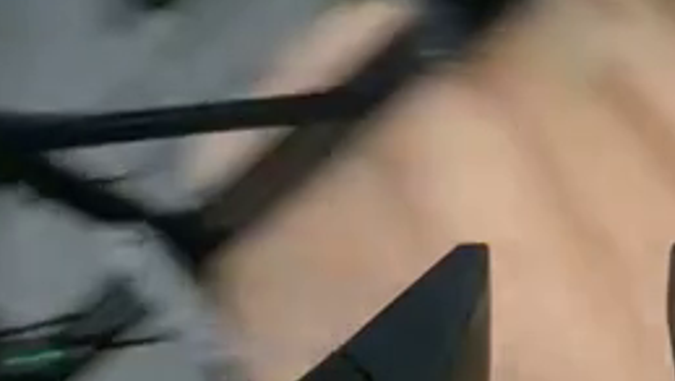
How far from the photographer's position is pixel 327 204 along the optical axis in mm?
795

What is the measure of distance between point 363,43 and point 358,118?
0.095m

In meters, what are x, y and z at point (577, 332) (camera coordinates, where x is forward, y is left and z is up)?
(0.554, -0.160, -0.096)

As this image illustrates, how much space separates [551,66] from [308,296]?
0.286 meters

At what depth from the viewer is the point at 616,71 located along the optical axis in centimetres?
62.7

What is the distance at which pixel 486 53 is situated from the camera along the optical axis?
73.9 centimetres

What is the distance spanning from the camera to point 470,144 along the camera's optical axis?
2.298 ft

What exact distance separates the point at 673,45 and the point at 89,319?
65.5cm

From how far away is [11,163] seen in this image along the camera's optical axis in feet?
2.408

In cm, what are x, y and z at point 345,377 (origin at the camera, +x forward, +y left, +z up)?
(7.2, -0.1, -1.5)

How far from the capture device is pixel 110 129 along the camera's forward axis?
74.6cm

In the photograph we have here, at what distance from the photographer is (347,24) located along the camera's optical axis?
2.929 ft

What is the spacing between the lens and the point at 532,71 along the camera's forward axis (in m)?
0.690

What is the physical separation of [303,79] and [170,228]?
0.649ft

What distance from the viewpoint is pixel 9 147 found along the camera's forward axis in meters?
0.727

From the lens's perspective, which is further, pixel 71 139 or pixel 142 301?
pixel 142 301

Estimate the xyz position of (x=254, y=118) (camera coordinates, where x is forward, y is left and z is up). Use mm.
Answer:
(771, 69, 64)

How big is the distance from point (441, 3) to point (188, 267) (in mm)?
348

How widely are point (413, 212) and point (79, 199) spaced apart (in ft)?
0.936
